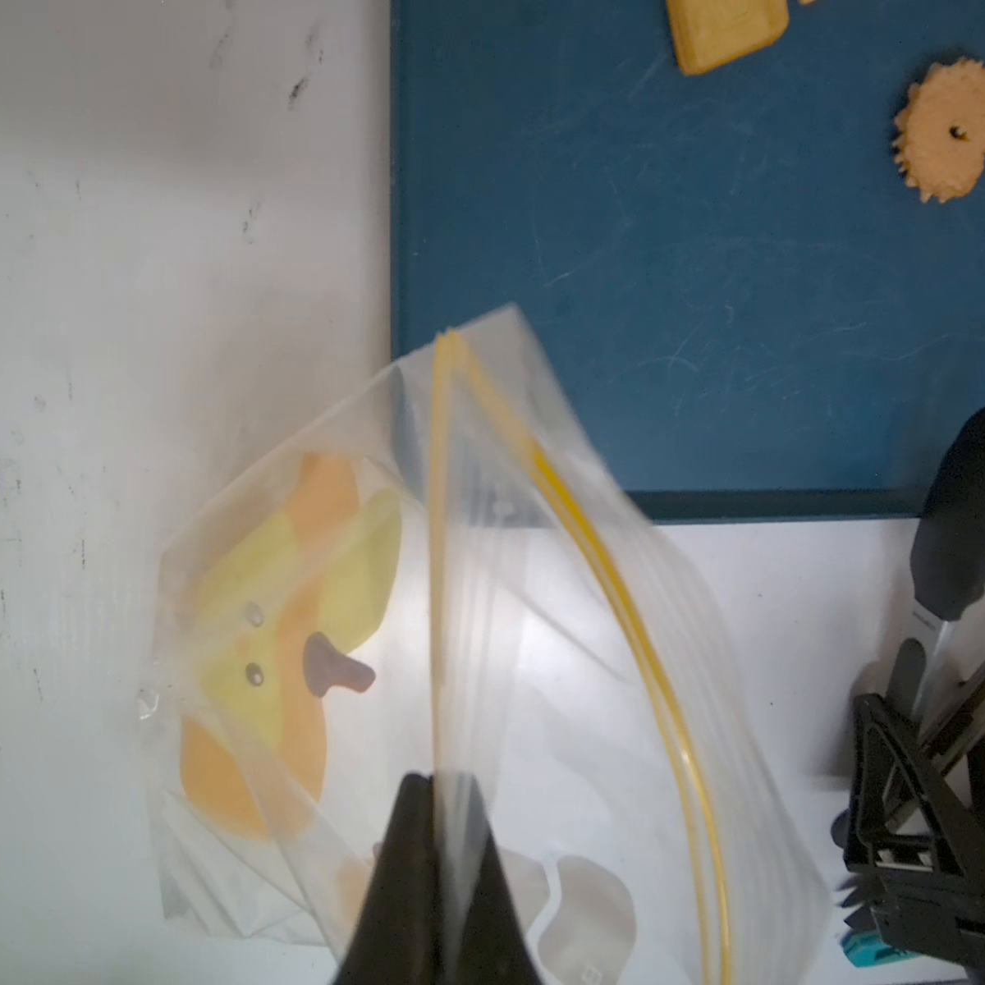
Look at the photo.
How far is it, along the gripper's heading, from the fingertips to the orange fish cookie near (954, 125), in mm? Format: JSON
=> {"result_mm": 172}
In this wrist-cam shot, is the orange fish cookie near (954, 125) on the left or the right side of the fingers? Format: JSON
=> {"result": "right"}
